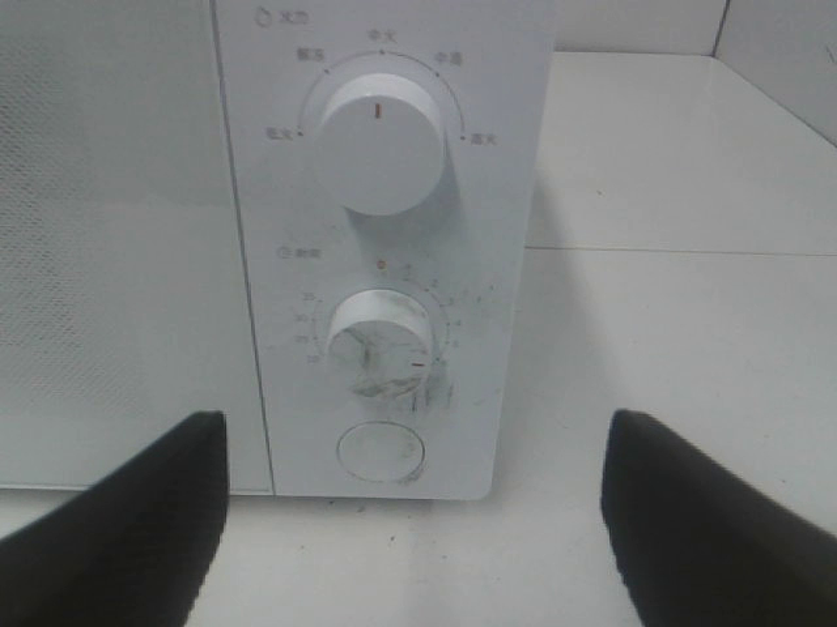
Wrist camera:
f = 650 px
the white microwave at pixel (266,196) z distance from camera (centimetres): 20.6
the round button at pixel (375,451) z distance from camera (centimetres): 26.7
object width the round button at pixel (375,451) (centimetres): 3.5
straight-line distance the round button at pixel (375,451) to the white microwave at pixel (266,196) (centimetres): 11.8
